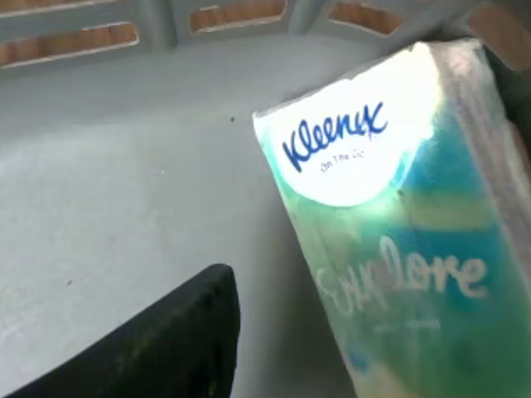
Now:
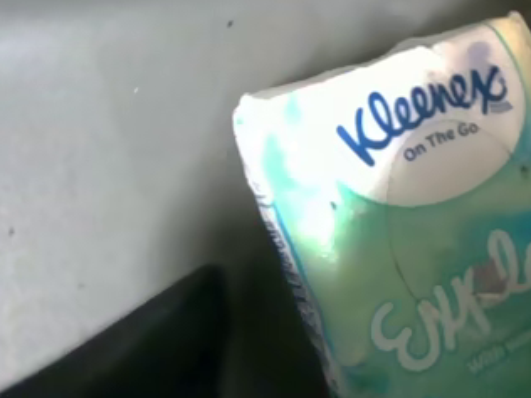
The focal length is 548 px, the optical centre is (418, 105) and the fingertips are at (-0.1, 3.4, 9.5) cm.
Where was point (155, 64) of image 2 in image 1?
[177, 152]
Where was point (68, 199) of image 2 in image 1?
[111, 257]
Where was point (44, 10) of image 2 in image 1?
[98, 118]
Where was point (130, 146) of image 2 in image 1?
[158, 214]
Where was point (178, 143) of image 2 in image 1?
[194, 210]
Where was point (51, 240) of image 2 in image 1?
[98, 288]
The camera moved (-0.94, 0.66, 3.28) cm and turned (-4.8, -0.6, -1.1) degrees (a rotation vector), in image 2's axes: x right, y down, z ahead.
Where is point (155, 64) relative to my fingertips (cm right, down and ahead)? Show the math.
Same point in image 1: (177, 152)
Lens distortion: small
With the camera's turn undone = (177, 152) rotated by (4.8, 0.6, 1.1) degrees = (184, 101)
Disparity in y = 101 - 64 = 37 px
Pixels from centre = 101 - 105 = -4 px
Depth = (focal length · move down - pixels from centre · move ahead) / disparity = (548 · 0.66 - (-4) · 3.28) / 37 = (361.68 - (-13.12)) / 37 = 374.8 / 37 = 10.1 cm
Right of the camera = (x - centre x) · depth / focal length = (155 - 418) · 10.1 / 548 = -4.8 cm
Down from the camera = (y - centre y) · depth / focal length = (64 - 105) · 10.1 / 548 = -0.8 cm
From the fingertips = (right, down, depth) - fingertips = (-4.8, -0.8, 10.1) - (-0.1, 3.4, 9.5) = (-4.7, -4.2, 0.6) cm
If I closed now, would that point be between the fingertips? no
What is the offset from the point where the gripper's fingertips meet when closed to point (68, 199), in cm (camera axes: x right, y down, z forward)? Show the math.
Same point in image 1: (111, 257)
Lens distortion: small
With the camera's turn undone = (111, 257) rotated by (4.8, 0.6, 1.1) degrees = (122, 202)
Disparity in x = 122 - 68 = 54 px
Pixels from centre = 122 - 418 = -296 px
Depth = (focal length · move right - pixels from centre · move ahead) / disparity = (548 · (-0.94) - (-296) · 3.28) / 54 = (-515.12 - (-970.88)) / 54 = 455.76 / 54 = 8.4 cm
Right of the camera = (x - centre x) · depth / focal length = (68 - 418) · 8.4 / 548 = -5.4 cm
Down from the camera = (y - centre y) · depth / focal length = (199 - 105) · 8.4 / 548 = 1.4 cm
From the fingertips = (right, down, depth) - fingertips = (-5.4, 1.4, 8.4) - (-0.1, 3.4, 9.5) = (-5.3, -2.0, -1.1) cm
If I closed now, would that point be between the fingertips? no
